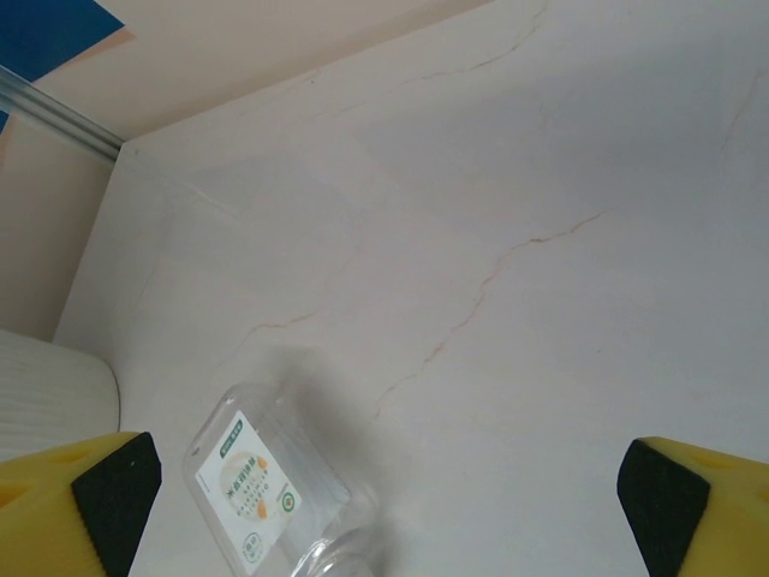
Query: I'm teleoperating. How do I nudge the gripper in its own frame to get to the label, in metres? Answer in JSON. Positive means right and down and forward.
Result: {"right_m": -0.086, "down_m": 0.185, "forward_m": 0.140}
